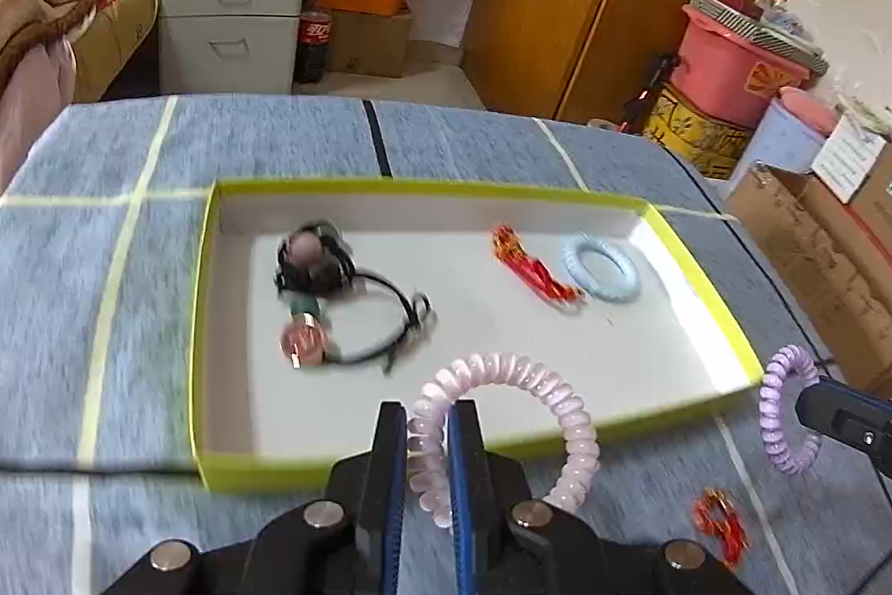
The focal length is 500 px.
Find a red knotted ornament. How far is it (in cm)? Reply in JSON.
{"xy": [534, 269], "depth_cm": 27.1}
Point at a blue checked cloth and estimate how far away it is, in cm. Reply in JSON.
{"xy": [26, 297], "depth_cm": 19.1}
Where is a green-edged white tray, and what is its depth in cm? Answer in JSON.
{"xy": [701, 404], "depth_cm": 21.1}
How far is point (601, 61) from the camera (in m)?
1.017
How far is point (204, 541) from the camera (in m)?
0.149
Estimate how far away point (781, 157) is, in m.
0.828
